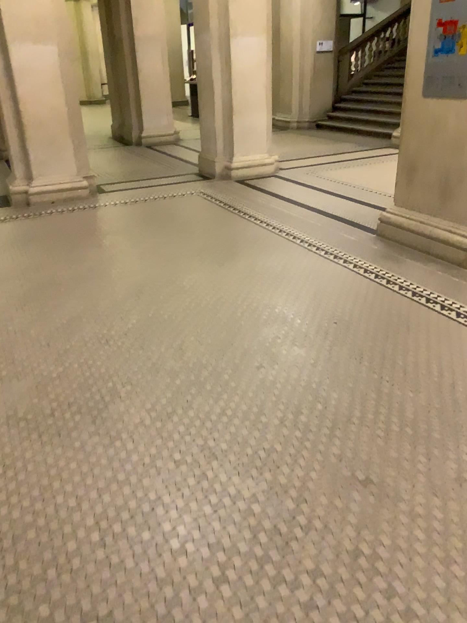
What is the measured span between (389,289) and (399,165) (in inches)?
49.2

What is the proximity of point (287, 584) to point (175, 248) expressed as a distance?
3.35 m

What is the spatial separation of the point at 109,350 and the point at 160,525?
52.5 inches

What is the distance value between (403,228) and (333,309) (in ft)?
4.90

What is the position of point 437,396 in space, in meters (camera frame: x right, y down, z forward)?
(0.97, 0.44, 2.46)

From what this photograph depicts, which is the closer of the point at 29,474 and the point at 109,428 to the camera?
the point at 29,474

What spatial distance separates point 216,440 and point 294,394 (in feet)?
1.63

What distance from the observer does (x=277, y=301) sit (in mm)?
3496

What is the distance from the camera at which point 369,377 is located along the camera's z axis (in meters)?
2.64

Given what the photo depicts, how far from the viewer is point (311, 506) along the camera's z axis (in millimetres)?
1878

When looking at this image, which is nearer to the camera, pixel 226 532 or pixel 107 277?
pixel 226 532

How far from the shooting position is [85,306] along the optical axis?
3.52m

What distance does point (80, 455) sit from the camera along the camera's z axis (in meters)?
2.17

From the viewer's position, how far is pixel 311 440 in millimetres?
2207

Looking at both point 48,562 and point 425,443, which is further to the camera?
point 425,443

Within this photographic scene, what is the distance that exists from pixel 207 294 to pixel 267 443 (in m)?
1.62

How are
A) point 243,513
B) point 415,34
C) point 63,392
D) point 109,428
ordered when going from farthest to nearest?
1. point 415,34
2. point 63,392
3. point 109,428
4. point 243,513

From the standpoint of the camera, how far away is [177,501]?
192cm

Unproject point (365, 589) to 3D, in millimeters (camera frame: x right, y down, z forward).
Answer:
(403, 864, 1575)

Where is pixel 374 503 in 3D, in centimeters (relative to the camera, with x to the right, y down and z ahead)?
(52, 72, 188)

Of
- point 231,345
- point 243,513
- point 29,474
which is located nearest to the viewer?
point 243,513

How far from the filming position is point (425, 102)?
3.90 metres

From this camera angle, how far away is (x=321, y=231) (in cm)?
487
